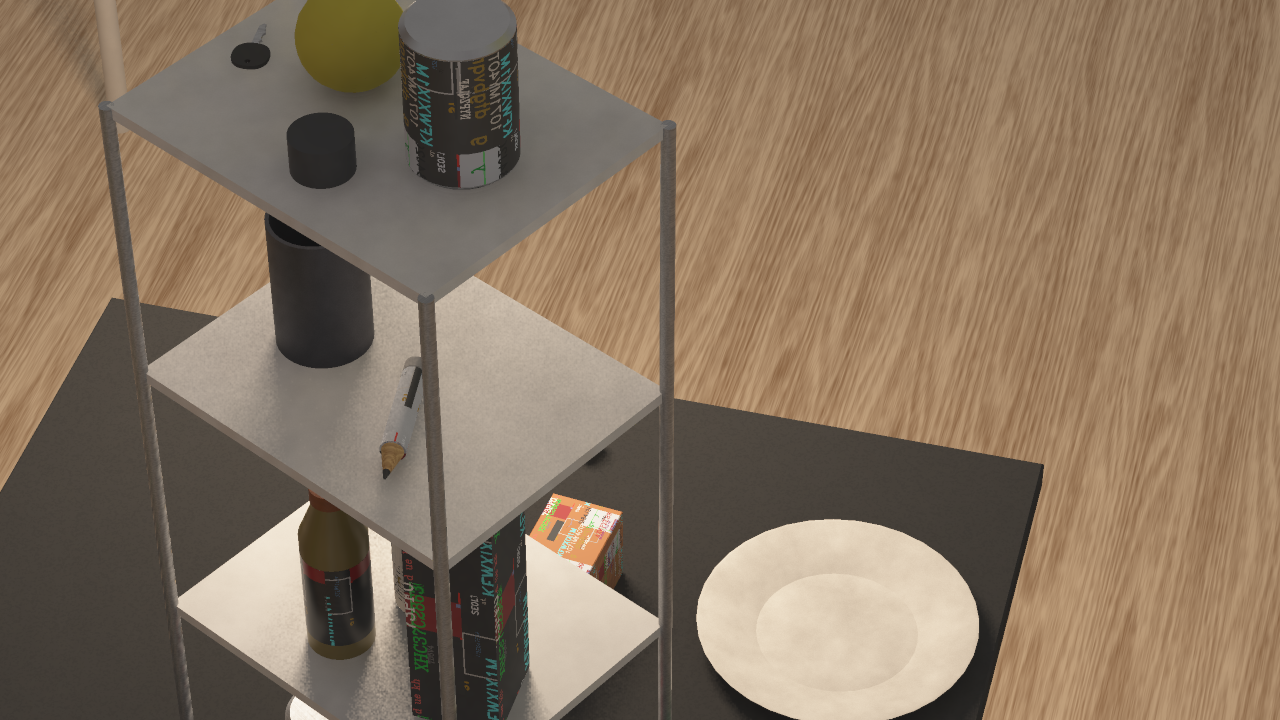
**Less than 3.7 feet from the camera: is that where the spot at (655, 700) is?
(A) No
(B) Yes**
A

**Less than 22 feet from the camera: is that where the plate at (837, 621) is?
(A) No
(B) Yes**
B

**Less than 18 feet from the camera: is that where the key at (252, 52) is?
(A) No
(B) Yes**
B

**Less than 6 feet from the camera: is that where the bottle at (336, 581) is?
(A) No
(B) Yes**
A

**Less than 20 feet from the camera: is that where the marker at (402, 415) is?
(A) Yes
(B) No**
A

